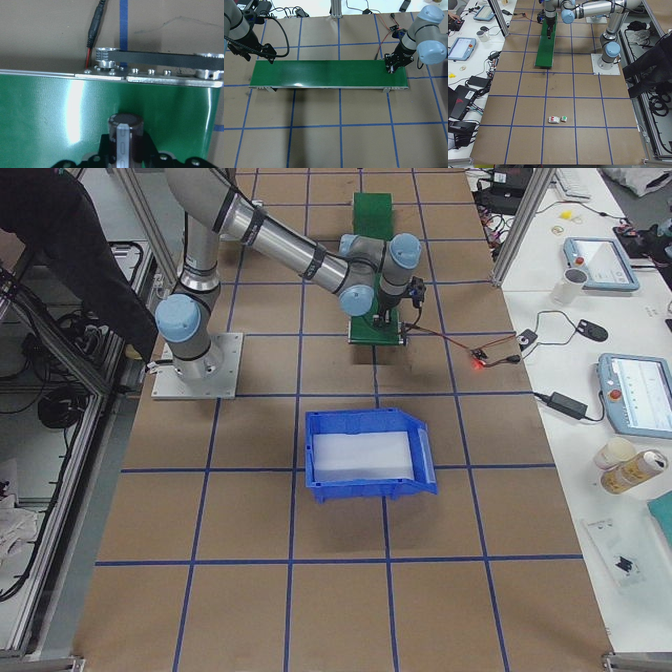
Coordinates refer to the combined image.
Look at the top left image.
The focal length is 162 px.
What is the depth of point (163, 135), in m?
0.153
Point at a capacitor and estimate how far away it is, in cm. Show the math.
Location: (125, 134)
Edges: (109, 140), (142, 140)
Span in pixels = 142 - 109 = 33 px
Physical span ~ 2.8 cm
Distance from the camera = focal length * physical span / span in pixels = 162 * 2.8 / 33 = 13.7 cm
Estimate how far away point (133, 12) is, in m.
0.196
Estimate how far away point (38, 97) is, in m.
0.168
